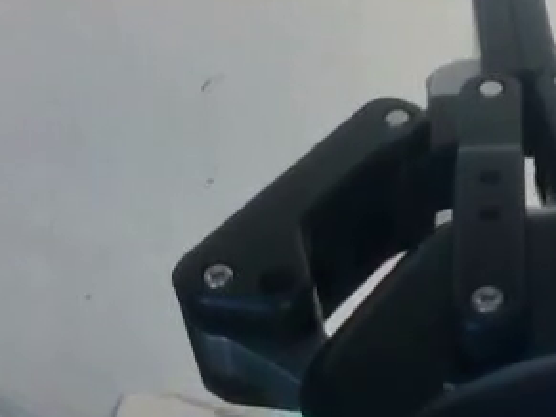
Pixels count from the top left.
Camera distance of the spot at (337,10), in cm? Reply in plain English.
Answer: 62.9 cm, roughly.
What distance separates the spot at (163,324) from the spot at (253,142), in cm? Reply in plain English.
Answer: 19.3 cm
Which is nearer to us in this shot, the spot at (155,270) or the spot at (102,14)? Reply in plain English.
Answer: The closer one is the spot at (102,14).
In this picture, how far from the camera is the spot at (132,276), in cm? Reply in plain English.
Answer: About 80.5 cm from the camera.
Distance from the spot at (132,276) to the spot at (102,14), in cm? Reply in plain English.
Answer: It's about 22.0 cm.
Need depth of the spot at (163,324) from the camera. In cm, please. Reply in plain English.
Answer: That's 83.9 cm.
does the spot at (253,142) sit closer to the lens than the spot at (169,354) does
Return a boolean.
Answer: True
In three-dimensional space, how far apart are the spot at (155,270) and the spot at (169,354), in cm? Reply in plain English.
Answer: My estimate is 9.1 cm.
